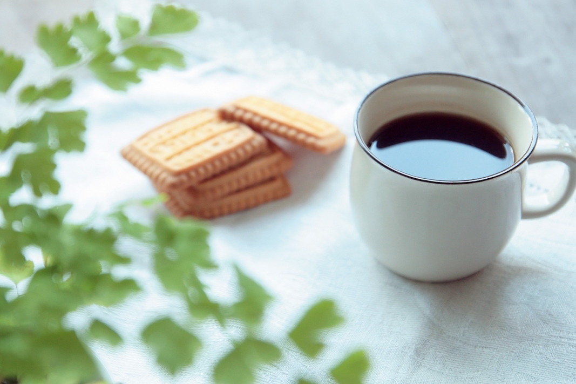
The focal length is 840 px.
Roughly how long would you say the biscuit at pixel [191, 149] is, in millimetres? 69 millimetres
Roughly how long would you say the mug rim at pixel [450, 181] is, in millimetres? 76 millimetres
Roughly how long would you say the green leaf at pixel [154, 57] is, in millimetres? 22 millimetres
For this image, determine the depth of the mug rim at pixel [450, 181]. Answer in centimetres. 33.2 centimetres
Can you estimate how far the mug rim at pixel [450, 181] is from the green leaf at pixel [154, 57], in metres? 0.125 metres
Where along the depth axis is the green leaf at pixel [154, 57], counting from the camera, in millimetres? 294 millimetres
